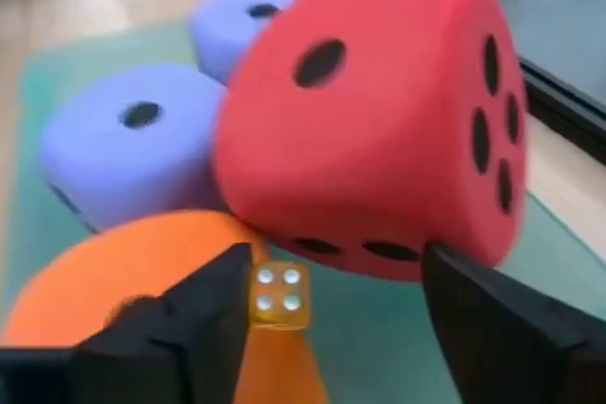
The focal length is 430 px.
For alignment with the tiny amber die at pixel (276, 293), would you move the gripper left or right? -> With the gripper as reference, the tiny amber die at pixel (276, 293) sits to the left.
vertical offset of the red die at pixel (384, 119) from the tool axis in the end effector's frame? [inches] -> In gripper coordinates, the vertical correction needed to align with the red die at pixel (384, 119) is 1.4 inches up.
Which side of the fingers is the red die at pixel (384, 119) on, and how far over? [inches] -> The off-center distance of the red die at pixel (384, 119) from the gripper centerline is 0.4 inches right.
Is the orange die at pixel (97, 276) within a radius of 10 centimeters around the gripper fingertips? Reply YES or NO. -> YES
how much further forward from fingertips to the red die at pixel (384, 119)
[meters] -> The approach-axis offset between the TCP and the red die at pixel (384, 119) is 0.006 meters.
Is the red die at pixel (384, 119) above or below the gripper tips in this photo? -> The red die at pixel (384, 119) appears above the gripper tips in the photo.
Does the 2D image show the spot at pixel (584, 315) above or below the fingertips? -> The spot at pixel (584, 315) appears below the fingertips in the 2D image.
